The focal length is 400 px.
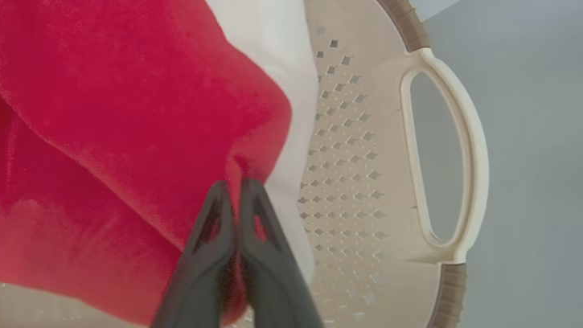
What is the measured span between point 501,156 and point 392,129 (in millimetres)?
305

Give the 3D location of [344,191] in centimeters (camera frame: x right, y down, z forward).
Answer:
(3.2, 1.8, 25.9)

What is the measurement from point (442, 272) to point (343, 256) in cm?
6.2

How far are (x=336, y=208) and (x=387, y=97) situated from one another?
0.081m

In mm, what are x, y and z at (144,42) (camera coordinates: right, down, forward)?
(-50, -41, 124)

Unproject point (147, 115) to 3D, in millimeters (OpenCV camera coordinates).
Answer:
(-48, -16, 125)

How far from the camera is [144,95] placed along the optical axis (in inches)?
4.93

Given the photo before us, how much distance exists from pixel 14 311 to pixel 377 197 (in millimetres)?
249

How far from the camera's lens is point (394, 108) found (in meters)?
0.222

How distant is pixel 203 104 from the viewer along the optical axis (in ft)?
0.406

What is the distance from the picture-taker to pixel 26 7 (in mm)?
122

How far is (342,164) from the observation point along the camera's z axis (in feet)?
0.848

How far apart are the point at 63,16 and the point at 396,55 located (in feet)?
0.513

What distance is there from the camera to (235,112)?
0.122m

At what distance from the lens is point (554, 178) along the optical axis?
51.4 centimetres

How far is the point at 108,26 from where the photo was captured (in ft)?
0.406

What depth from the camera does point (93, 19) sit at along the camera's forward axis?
0.123 m
